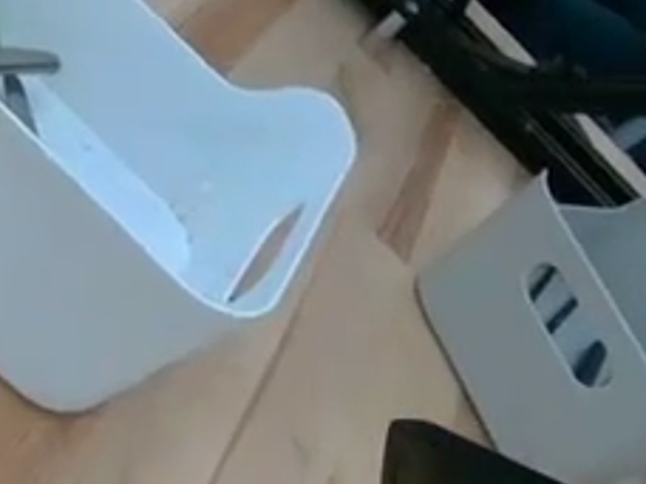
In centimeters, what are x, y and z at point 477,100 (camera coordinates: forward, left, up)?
(67.2, -9.9, 9.5)

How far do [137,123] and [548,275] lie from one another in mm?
200

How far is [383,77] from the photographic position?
606mm

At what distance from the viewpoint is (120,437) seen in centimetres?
29.1

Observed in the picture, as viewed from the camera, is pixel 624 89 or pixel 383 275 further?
pixel 624 89

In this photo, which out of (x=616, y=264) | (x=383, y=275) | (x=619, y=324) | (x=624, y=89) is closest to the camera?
(x=619, y=324)

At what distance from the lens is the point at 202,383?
0.33 m

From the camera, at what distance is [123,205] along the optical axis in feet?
1.15

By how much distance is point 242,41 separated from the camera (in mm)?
504

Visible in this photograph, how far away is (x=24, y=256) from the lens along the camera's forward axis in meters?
0.23

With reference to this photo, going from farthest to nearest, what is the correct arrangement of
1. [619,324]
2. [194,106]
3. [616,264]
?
1. [616,264]
2. [619,324]
3. [194,106]

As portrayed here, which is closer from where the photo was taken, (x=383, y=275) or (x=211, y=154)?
(x=211, y=154)

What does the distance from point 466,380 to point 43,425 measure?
241 millimetres

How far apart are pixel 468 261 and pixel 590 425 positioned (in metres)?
0.09

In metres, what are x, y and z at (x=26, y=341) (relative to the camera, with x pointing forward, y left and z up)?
(0.251, 0.084, -0.028)

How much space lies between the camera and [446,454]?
0.10 meters

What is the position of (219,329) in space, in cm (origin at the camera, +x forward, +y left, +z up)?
(23.3, 2.6, -2.2)

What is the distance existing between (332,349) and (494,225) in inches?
4.06

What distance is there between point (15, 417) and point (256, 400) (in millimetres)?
108

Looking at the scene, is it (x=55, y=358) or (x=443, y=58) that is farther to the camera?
(x=443, y=58)

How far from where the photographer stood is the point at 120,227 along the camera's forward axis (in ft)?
0.72

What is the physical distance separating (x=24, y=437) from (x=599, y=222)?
15.55 inches

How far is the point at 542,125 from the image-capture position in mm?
694
